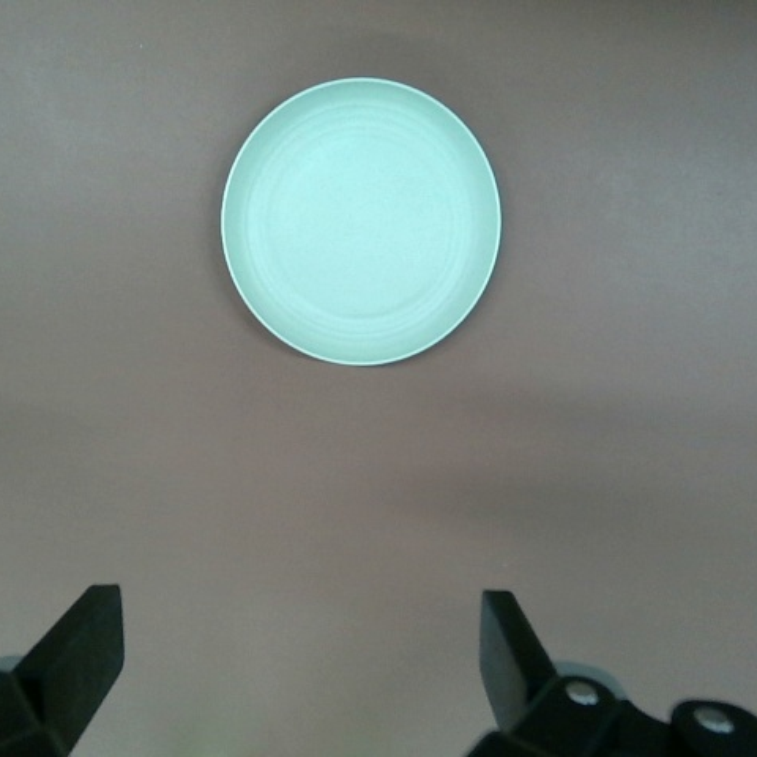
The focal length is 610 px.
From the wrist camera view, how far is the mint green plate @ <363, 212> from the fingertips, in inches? 15.8 inches
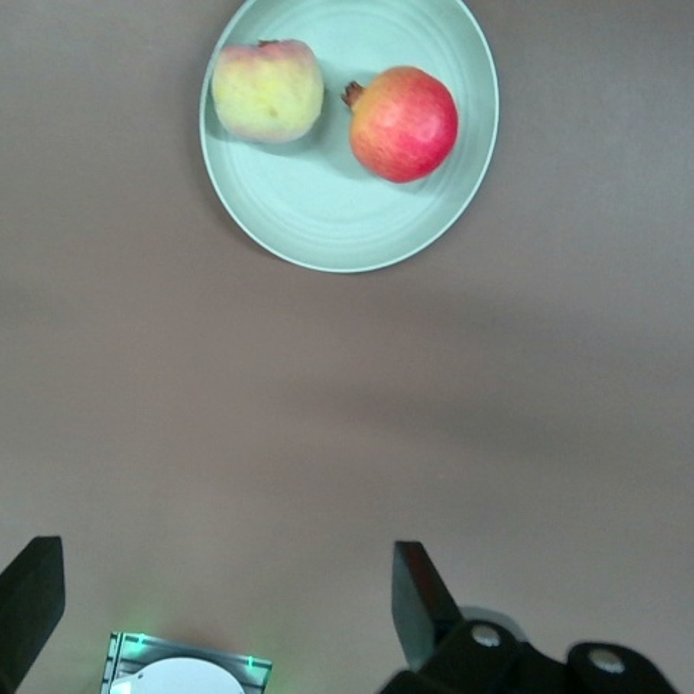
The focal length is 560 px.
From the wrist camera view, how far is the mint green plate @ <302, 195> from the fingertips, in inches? 13.9 inches
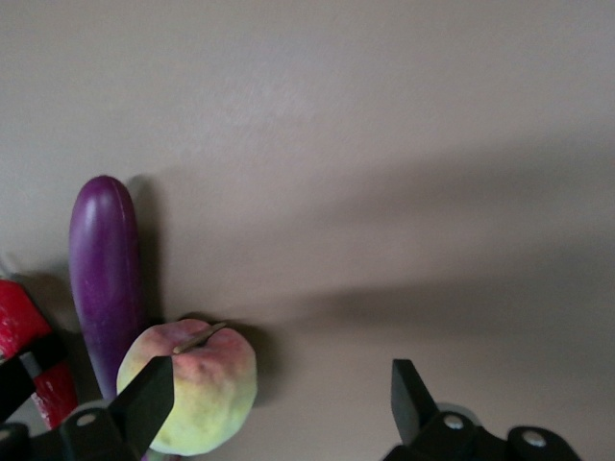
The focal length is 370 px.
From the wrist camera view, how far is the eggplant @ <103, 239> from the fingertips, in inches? 5.1 inches
